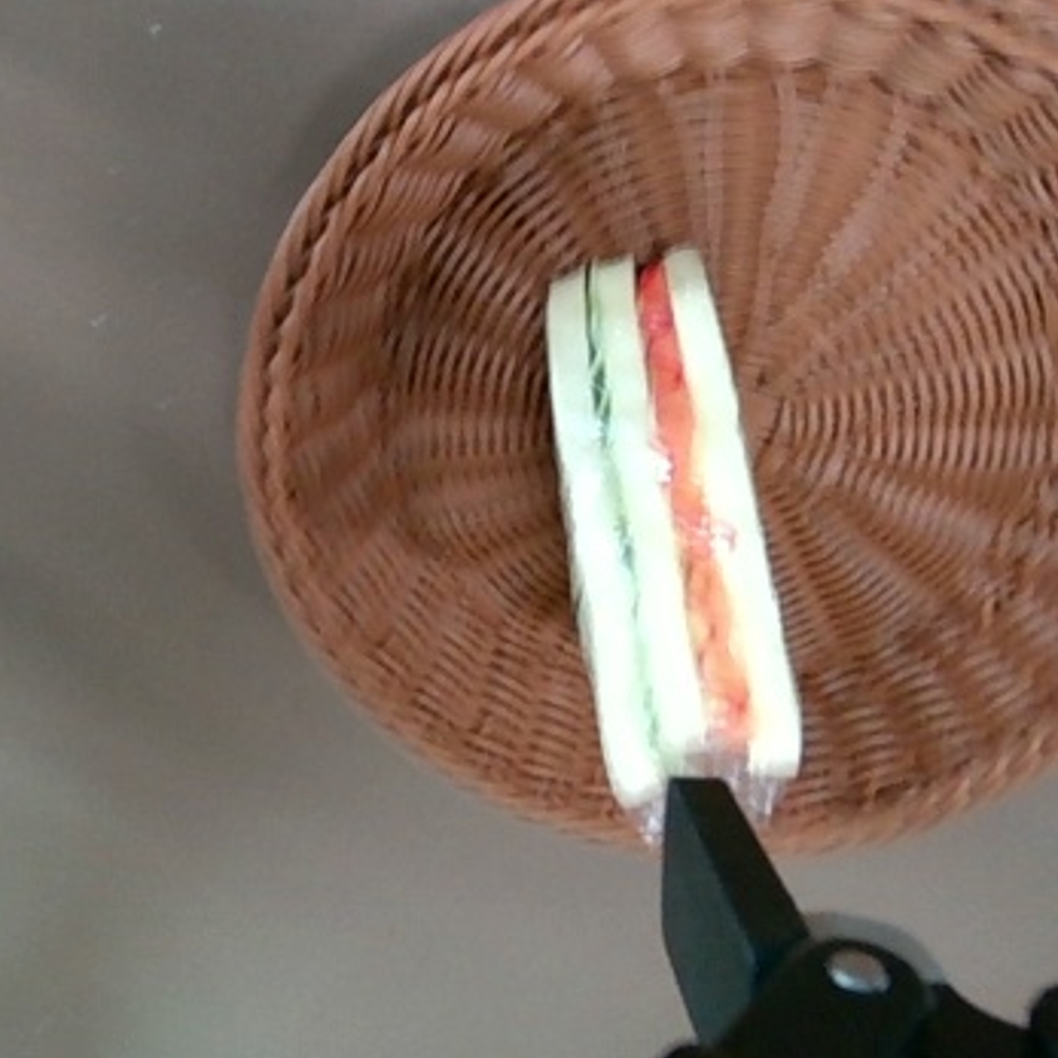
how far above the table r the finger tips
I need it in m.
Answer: about 0.24 m
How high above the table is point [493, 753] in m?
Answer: about 0.05 m
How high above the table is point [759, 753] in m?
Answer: about 0.12 m
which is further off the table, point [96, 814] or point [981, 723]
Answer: point [981, 723]
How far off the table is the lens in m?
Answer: about 0.37 m
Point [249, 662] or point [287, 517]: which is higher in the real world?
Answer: point [287, 517]
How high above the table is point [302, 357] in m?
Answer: about 0.05 m
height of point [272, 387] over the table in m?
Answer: about 0.05 m
